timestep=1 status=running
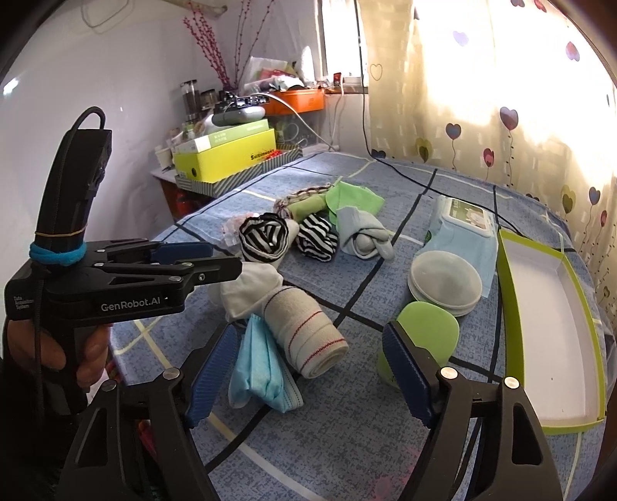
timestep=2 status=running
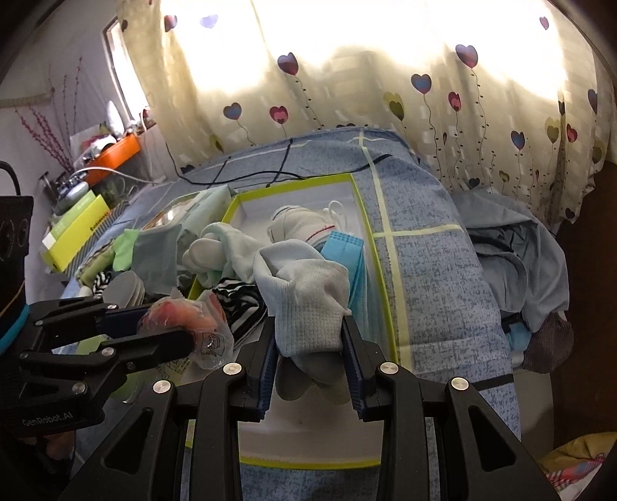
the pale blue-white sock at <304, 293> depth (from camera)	104 millimetres
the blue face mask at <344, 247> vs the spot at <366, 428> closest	The spot at <366, 428>
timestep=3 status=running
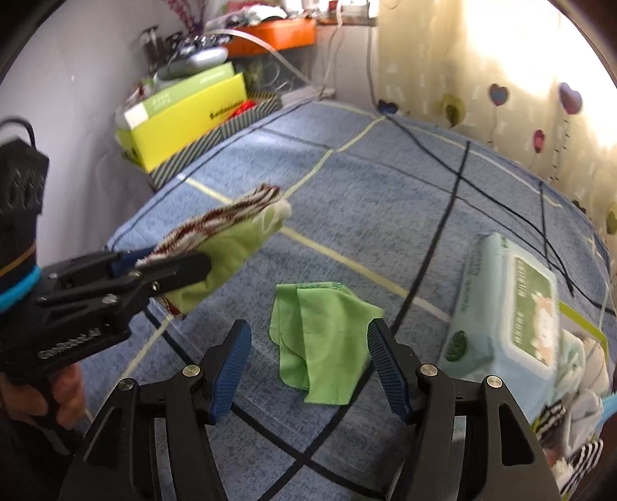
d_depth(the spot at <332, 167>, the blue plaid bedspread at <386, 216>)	50 millimetres
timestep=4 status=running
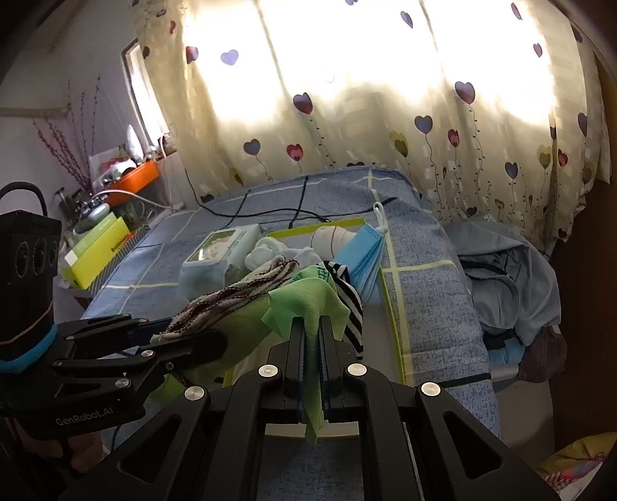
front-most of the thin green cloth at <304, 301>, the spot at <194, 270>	The thin green cloth at <304, 301>
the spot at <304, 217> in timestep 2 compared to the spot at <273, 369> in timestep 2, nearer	The spot at <273, 369> in timestep 2
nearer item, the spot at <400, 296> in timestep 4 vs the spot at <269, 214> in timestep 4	The spot at <400, 296> in timestep 4
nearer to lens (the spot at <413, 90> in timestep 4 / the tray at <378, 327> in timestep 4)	The tray at <378, 327> in timestep 4
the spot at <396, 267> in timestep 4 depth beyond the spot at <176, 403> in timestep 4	235 millimetres
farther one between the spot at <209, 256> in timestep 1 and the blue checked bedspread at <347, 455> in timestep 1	The spot at <209, 256> in timestep 1
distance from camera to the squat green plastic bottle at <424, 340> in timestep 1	137 millimetres
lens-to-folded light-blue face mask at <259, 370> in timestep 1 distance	143 millimetres
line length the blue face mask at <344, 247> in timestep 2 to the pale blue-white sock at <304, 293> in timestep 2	71 millimetres
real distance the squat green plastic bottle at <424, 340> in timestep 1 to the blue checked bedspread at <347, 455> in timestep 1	102 millimetres
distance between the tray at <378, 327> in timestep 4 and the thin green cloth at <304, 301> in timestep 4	147 millimetres
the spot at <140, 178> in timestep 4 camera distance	659 millimetres
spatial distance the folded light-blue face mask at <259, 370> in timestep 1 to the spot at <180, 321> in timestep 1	143 millimetres
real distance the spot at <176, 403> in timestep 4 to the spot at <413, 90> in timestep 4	655 millimetres
